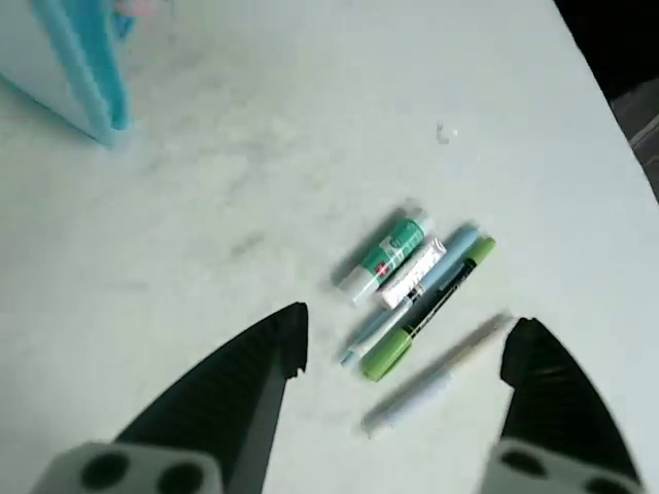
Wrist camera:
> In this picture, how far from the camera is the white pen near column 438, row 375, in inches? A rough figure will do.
Estimated at 13 in.
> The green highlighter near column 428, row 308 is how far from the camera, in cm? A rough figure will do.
33 cm from the camera.
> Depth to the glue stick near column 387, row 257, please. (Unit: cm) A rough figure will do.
The depth is 31 cm.
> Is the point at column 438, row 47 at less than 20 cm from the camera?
Nope
